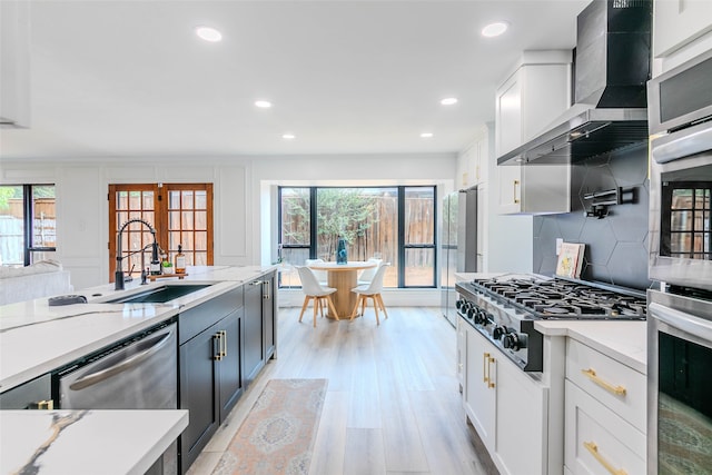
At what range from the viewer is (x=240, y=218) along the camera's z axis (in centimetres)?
543

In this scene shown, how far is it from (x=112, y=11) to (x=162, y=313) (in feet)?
5.25

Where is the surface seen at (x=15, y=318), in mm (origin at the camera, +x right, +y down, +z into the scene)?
(-1354, 323, 1410)

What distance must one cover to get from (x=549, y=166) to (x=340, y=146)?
9.80 feet

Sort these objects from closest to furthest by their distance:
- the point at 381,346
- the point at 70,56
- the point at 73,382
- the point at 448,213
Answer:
the point at 73,382
the point at 70,56
the point at 381,346
the point at 448,213

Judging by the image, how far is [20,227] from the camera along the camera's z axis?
224 inches

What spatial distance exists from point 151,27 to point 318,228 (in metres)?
4.28

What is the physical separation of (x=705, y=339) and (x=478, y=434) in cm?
154

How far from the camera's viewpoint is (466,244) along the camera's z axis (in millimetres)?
4270

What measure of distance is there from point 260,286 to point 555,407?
243 centimetres

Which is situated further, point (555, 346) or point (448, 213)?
point (448, 213)

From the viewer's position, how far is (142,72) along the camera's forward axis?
2570 mm

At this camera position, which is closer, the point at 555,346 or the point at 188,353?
the point at 555,346

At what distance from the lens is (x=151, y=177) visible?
18.0 ft

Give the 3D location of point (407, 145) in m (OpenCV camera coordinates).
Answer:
(0.69, -1.23, 4.72)

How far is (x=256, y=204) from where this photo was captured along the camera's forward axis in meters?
5.40

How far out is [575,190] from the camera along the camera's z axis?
2.25m

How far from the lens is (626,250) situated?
182 centimetres

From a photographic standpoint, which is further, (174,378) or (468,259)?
(468,259)

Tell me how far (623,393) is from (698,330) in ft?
1.28

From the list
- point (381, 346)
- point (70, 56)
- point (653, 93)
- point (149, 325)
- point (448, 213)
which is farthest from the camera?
point (448, 213)

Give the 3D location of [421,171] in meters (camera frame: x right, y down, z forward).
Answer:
(0.97, -0.98, 5.30)

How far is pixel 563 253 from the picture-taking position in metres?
2.33
